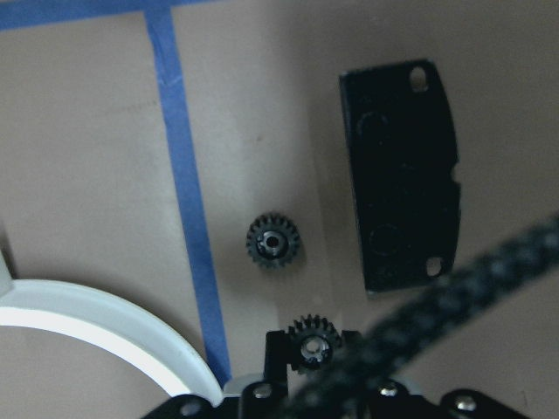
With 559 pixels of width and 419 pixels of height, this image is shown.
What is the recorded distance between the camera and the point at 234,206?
168 millimetres

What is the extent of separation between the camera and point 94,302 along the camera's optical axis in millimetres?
168

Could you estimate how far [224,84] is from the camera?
0.516ft

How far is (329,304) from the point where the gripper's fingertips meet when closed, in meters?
0.026

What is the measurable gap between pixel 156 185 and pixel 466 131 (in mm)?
127

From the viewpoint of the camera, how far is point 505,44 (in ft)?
0.511

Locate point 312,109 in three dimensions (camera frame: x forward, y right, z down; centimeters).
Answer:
(16.0, 1.2, -4.0)

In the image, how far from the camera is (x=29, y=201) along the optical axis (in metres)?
0.166

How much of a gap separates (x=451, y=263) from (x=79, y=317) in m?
0.149

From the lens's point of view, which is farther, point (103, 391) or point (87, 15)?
point (103, 391)

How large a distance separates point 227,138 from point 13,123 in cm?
8.4

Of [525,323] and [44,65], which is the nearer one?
[44,65]

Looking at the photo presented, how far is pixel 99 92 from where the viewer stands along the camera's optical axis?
0.157m

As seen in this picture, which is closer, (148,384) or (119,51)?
(119,51)

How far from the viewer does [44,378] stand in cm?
18.6

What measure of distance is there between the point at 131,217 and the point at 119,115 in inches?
1.63

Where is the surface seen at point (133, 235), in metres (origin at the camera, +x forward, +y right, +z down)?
(0.170, -0.062, 0.010)

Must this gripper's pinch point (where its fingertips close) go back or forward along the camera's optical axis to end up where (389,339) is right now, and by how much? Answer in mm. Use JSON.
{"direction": "back", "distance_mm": 37}

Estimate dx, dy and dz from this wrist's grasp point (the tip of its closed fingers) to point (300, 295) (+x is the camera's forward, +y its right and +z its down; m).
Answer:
(0.018, -0.004, -0.020)

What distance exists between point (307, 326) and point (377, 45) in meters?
0.112

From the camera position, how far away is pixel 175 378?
6.33 inches

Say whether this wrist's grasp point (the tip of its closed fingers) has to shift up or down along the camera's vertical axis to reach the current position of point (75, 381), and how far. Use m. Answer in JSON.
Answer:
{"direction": "down", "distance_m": 0.022}

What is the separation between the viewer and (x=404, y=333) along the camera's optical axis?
127 mm

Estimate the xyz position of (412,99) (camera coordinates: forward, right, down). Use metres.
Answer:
(0.152, 0.049, -0.042)
